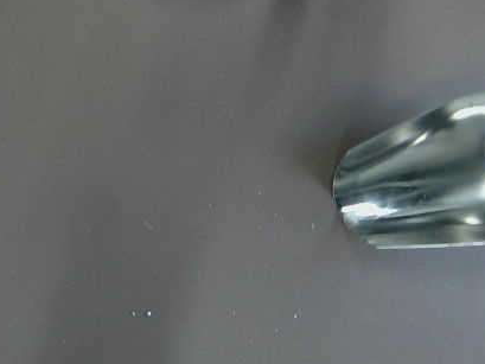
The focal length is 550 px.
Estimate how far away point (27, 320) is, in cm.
38.8
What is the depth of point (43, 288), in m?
0.39
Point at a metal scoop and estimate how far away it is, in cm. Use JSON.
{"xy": [465, 174], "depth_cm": 37.0}
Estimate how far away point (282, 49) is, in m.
0.42
